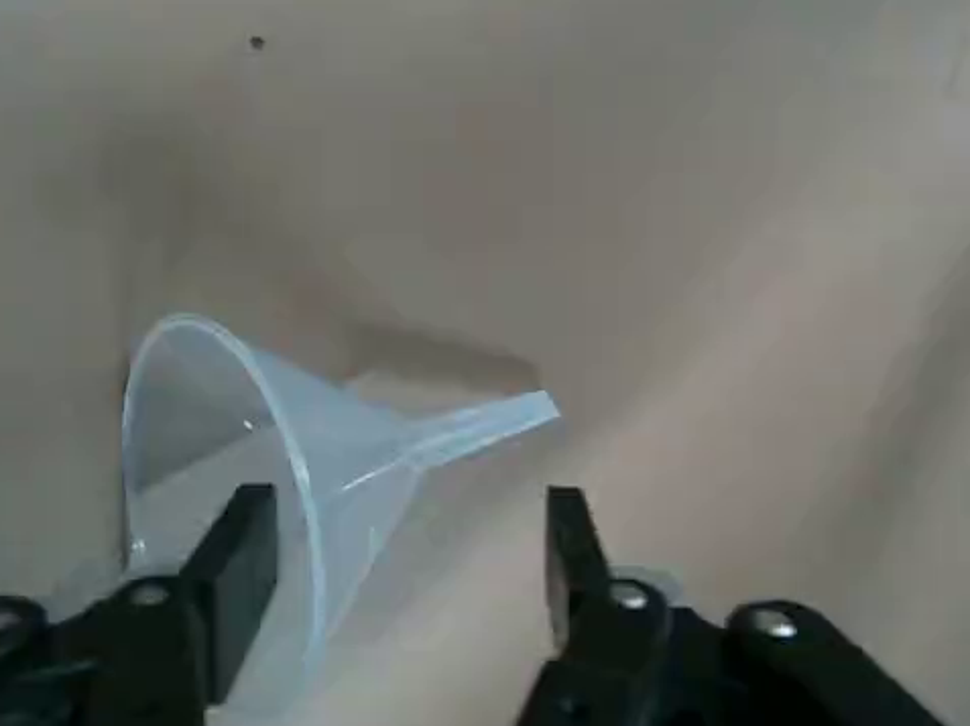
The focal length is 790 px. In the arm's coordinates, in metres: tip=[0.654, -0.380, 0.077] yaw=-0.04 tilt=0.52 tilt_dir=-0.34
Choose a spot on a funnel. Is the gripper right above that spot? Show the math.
Funnel: at (218, 417)
Where the gripper would land: (362, 470)
Error right in the picture ≈ -0.022 m
Error up in the picture ≈ -0.004 m
Picture right, in the arm's axes = (cos(yaw), sin(yaw)) = (cos(-0.04), sin(-0.04)) = (0.999, -0.040)
Picture up, in the arm's axes = (-sin(yaw), cos(yaw)) = (0.040, 0.999)
Move = error right · picture right + error up · picture up = -0.022 · (0.999, -0.040) + (-0.004) · (0.040, 0.999) = (-0.022, -0.003) m
Target = tip + move = (0.654, -0.380) + (-0.022, -0.003) = (0.632, -0.383) m
Distance to move = √((-0.022)² + (-0.003)²) = 0.022 m
Lined up (within 0.02 m)? 0.022 ≥ 0.02, so no
